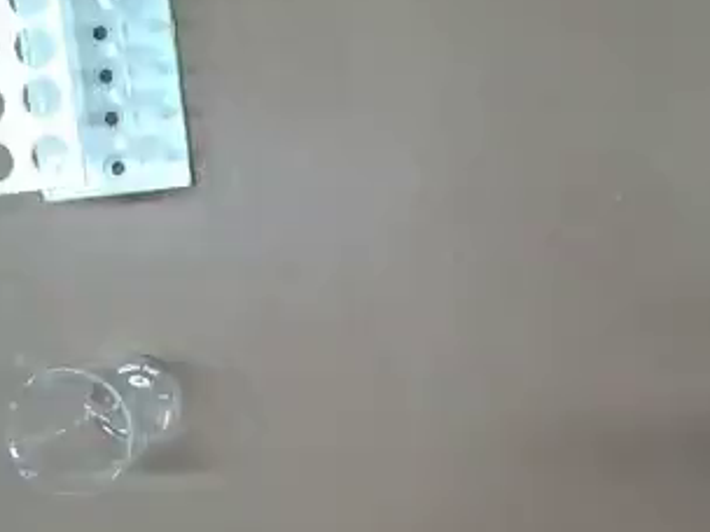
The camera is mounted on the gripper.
quick q: the spot at (512, 213) under 30 cm from the cam? no
Please report the distance between the lens and the spot at (484, 31). 60 cm
How far does the camera sit from the spot at (38, 38)? 54 cm
Next, the distance between the spot at (38, 38) and the spot at (512, 213). 30 cm
